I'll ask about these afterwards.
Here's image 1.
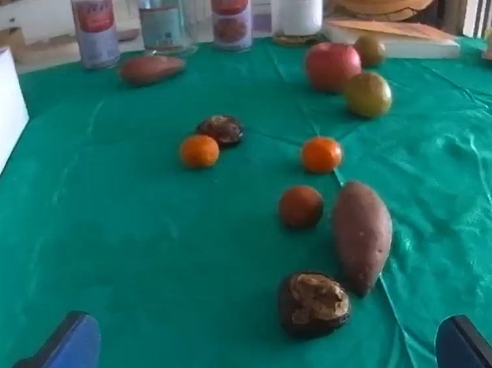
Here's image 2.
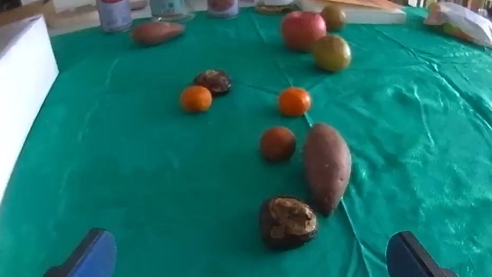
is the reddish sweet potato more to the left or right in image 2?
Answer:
right
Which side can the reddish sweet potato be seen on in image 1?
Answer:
right
